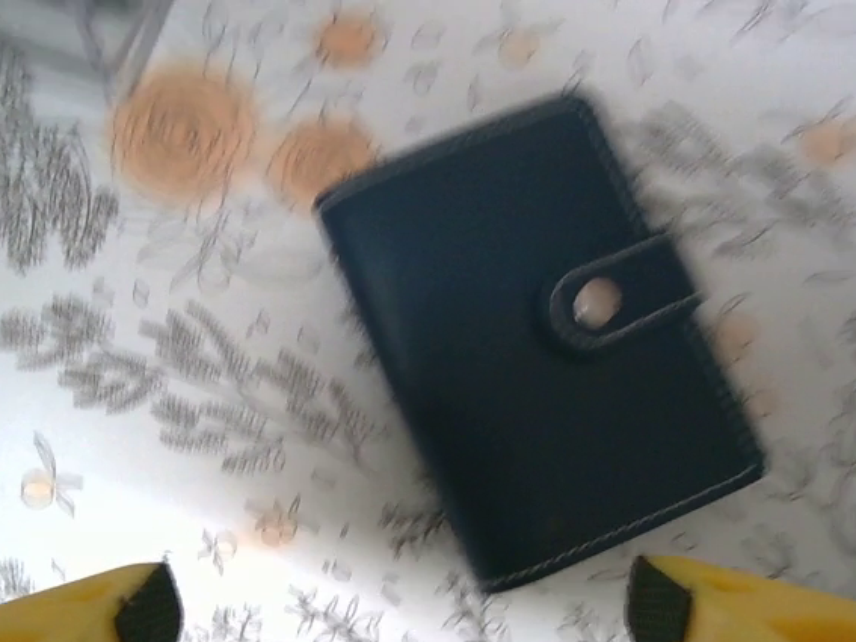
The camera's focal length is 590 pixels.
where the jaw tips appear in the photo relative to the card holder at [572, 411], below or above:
below
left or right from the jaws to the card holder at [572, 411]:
right
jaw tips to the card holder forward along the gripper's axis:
0.049 meters
